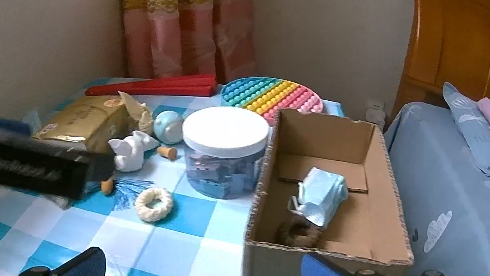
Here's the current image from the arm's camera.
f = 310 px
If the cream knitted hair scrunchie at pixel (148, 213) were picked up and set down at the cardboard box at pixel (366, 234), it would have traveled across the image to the right.
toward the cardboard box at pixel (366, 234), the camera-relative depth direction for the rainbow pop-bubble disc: closer
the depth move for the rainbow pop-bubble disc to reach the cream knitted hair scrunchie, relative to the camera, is closer
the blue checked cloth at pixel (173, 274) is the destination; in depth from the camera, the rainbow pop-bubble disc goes closer
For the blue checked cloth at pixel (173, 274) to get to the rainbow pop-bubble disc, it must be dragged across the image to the right.
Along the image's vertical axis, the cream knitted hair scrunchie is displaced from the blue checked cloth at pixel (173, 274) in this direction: up.
